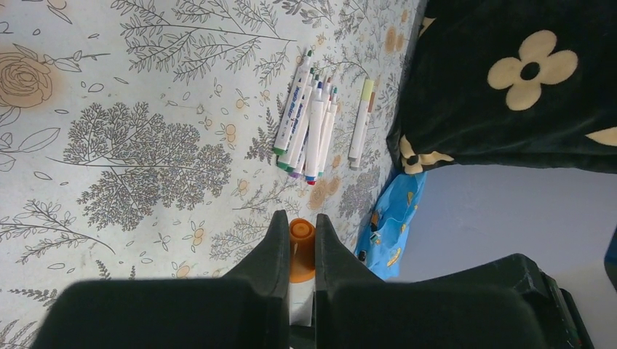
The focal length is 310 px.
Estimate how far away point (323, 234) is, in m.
0.111
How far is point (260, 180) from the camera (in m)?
0.326
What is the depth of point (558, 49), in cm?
43.7
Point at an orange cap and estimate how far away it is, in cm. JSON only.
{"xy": [300, 227], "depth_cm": 12.5}
